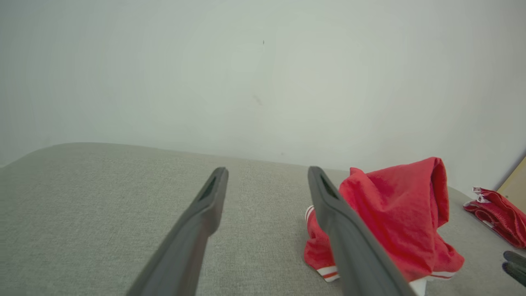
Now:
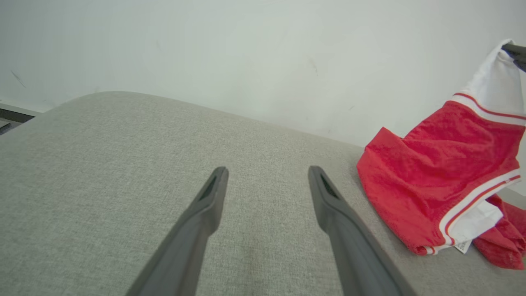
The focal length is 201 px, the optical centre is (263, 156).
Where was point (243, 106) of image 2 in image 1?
[198, 141]
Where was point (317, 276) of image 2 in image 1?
[244, 284]
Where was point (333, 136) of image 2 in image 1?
[286, 158]
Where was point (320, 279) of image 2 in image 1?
[246, 286]
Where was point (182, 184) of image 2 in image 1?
[127, 224]
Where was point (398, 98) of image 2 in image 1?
[335, 119]
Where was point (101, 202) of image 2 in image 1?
[51, 250]
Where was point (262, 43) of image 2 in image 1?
[209, 85]
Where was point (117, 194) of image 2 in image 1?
[67, 241]
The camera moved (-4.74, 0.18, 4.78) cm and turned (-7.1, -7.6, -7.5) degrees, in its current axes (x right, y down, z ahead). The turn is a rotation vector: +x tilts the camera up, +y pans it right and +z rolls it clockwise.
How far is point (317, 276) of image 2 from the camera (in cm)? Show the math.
In image 1: (244, 284)
Lens distortion: small
With the camera's turn undone = (244, 284) rotated by (7.1, 7.6, 7.5) degrees = (257, 249)
Shift in x = 257 - 317 = -60 px
Pixels from centre = 257 - 263 = -6 px
Depth = (focal length * move right - pixels from centre * move ahead) / shift = (201 * (-4.74) - (-6) * 4.78) / (-60) = (-952.74 - (-28.68)) / (-60) = -924.06 / (-60) = 15.4 cm
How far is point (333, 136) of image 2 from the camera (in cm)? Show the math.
In image 1: (286, 158)
Lens distortion: small
With the camera's turn undone = (286, 158) rotated by (7.1, 7.6, 7.5) degrees = (315, 138)
Shift in x = 315 - 333 = -18 px
Pixels from centre = 315 - 263 = 52 px
Depth = (focal length * move right - pixels from centre * move ahead) / shift = (201 * (-4.74) - 52 * 4.78) / (-18) = (-952.74 - 248.56) / (-18) = -1201.3 / (-18) = 66.7 cm
